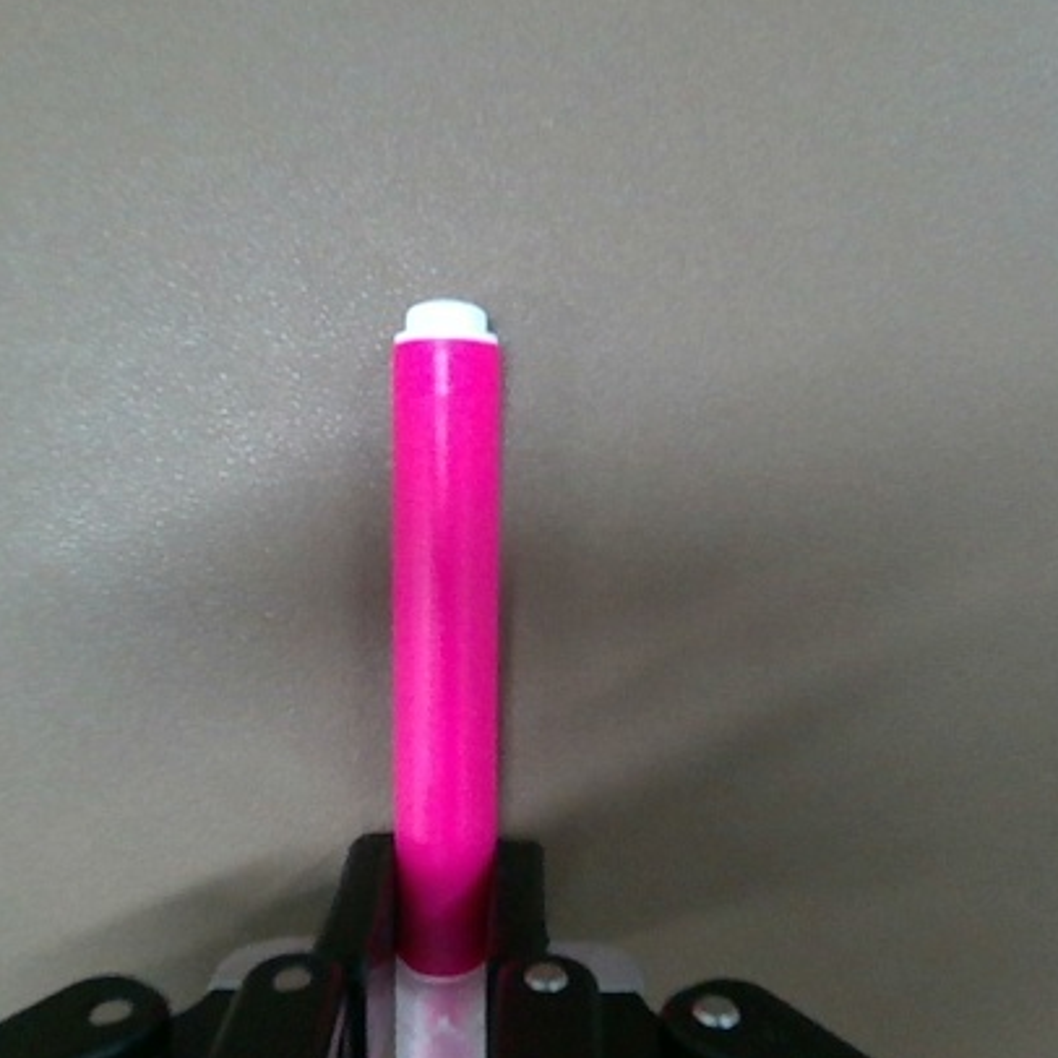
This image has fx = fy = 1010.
### Tell me how wide the pink marker is. Answer in millimeters.
approx. 14 mm

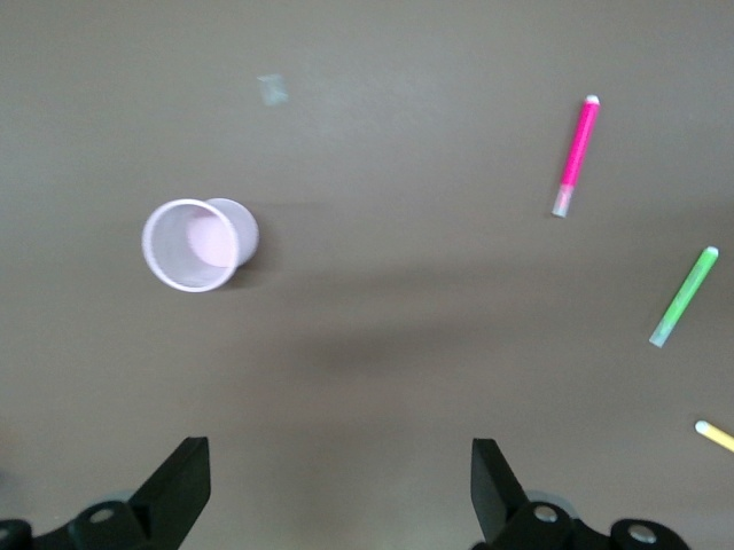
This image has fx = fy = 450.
### Tell me how wide the cup is. Answer in millimeters.
approx. 113 mm

